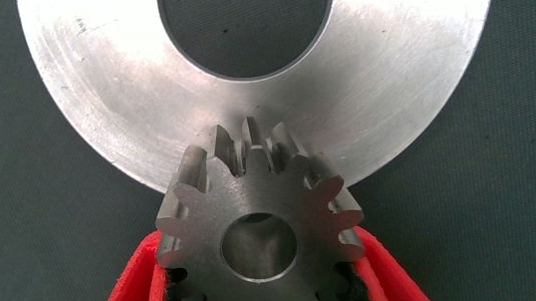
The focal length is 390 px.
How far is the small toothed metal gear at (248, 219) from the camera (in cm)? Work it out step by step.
Actual size ≈ 3.7 cm
Opposite edges: (178, 172), (333, 277)
Size in pixels = √((333 - 178)² + (277 - 172)²) = 187 px
Distance = focal length · actual size / size in pixels = 390 · 3.7 / 187 = 7.7 cm
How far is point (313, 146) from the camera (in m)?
0.126
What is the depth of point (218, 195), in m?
0.073
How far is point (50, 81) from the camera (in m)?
0.126
